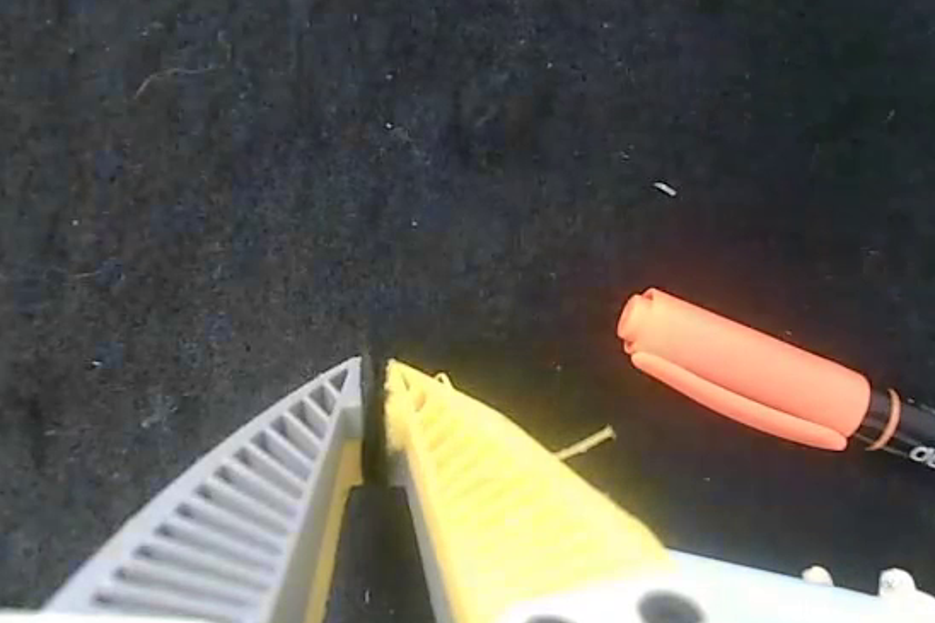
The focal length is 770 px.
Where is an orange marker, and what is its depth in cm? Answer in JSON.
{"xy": [753, 378], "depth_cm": 12.6}
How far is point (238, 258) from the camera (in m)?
0.137
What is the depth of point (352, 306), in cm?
13.7
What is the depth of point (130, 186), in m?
0.138
